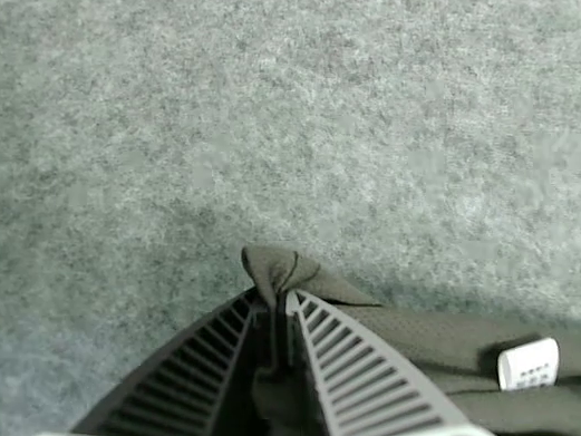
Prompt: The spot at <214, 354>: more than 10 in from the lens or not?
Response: nope

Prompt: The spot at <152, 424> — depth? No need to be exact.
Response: about 9 cm

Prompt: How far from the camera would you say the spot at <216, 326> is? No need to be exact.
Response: about 11 cm

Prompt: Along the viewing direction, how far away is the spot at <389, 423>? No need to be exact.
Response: about 8 cm

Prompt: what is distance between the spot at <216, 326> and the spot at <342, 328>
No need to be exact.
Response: about 3 cm

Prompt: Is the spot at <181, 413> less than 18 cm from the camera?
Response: yep

